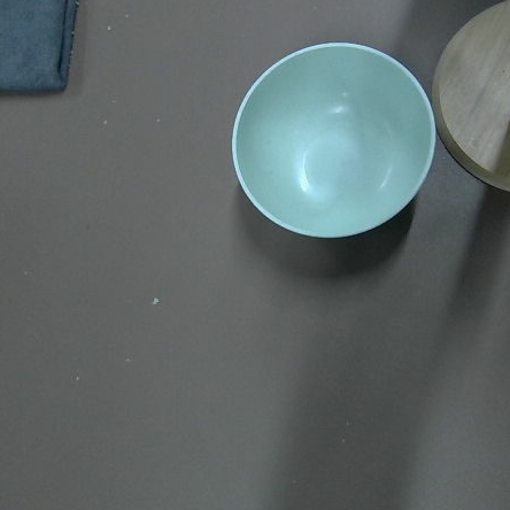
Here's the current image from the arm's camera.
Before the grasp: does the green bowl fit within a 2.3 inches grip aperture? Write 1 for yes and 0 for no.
0
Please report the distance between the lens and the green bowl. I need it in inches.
Roughly 15.5 inches
